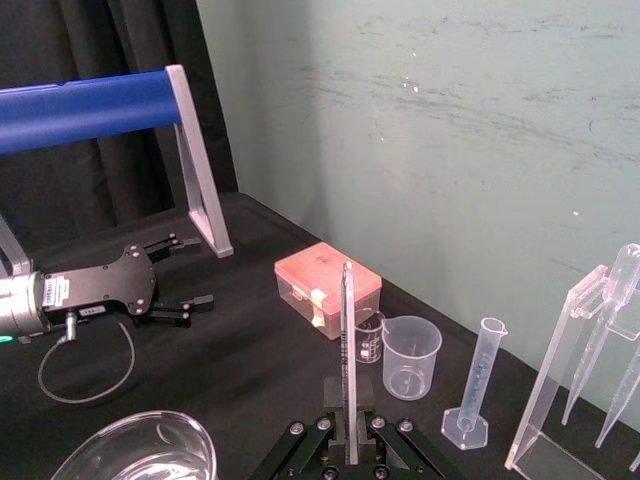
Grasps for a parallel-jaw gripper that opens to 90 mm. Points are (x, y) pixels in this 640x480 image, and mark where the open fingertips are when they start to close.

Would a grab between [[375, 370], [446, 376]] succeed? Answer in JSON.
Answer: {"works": false, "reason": "blocked"}

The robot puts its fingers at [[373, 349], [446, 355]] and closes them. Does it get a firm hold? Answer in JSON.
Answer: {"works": true}

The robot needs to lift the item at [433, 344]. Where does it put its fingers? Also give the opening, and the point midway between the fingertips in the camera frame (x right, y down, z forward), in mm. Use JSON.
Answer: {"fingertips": [[371, 352], [447, 361]], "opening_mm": 74, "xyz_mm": [84, 109, 390]}

